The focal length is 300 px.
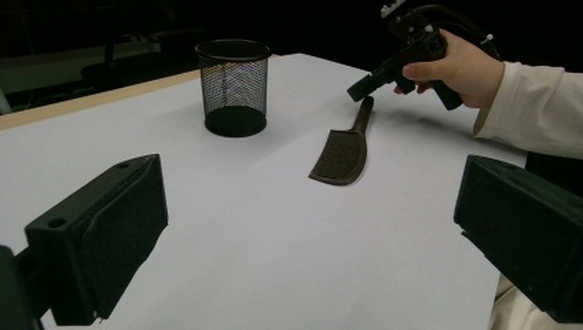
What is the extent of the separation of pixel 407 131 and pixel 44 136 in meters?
0.47

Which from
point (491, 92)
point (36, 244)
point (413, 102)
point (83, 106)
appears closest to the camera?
point (36, 244)

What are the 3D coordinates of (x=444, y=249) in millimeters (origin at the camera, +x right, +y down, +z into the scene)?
(131, 72, 250)

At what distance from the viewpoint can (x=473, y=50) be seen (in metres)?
0.37

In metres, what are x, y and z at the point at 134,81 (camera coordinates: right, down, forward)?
(-0.561, -0.298, 1.066)

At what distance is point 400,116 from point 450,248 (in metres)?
0.27

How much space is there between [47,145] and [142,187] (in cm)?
34.9

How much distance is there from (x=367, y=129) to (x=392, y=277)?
241 mm

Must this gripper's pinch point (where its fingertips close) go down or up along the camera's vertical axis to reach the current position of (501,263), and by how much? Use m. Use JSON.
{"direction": "down", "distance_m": 0.019}

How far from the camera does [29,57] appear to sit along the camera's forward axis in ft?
4.50

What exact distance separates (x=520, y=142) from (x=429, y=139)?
0.11 m

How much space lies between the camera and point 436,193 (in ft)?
1.03

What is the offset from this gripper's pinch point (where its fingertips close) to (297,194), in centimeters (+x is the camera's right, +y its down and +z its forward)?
(-0.3, 2.3, 18.3)

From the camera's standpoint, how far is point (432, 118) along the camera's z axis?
1.546 feet

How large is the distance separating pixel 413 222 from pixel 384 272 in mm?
71

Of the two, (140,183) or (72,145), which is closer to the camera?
(140,183)

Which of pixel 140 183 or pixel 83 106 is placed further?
pixel 83 106

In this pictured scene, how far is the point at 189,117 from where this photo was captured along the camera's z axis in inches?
16.27

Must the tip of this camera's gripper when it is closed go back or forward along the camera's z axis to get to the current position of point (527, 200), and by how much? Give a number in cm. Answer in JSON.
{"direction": "back", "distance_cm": 4.4}

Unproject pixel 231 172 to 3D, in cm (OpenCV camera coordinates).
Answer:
(-6.2, 0.8, 31.7)

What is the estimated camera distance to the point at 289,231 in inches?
10.02

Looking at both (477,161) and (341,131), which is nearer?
(477,161)

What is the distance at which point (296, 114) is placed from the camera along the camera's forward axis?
1.466ft

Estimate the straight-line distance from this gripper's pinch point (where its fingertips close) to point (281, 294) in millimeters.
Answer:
126

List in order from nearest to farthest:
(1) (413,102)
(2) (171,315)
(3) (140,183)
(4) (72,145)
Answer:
(3) (140,183), (2) (171,315), (4) (72,145), (1) (413,102)

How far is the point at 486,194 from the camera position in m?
0.08

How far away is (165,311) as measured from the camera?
0.19 metres
